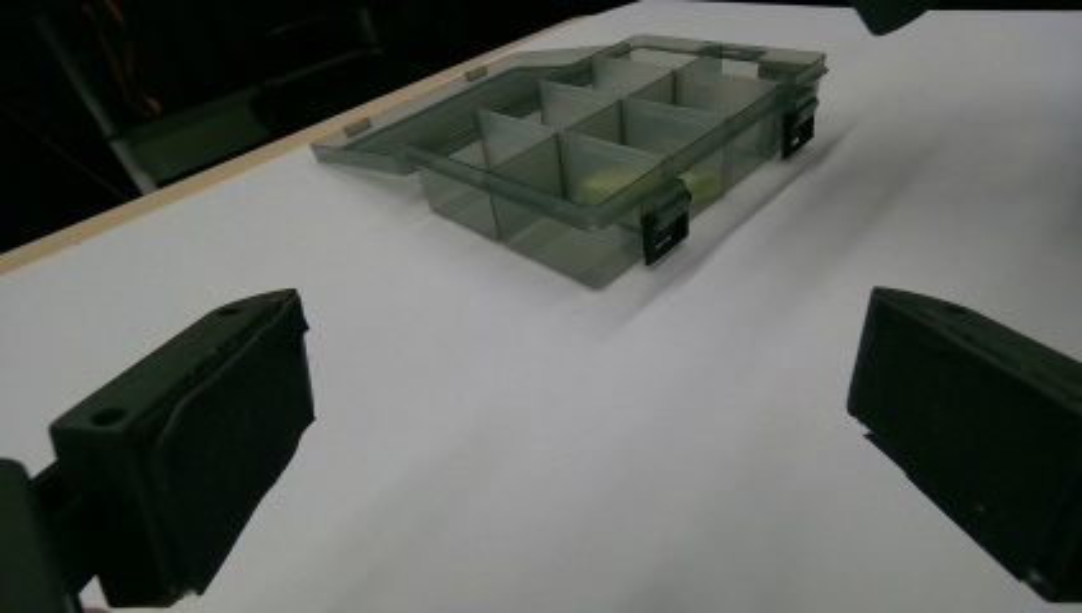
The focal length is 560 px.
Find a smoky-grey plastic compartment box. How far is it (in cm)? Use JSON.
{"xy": [575, 146], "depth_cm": 26.4}
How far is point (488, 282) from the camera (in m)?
0.253
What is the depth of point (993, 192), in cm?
25.6
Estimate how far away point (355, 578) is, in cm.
15.4
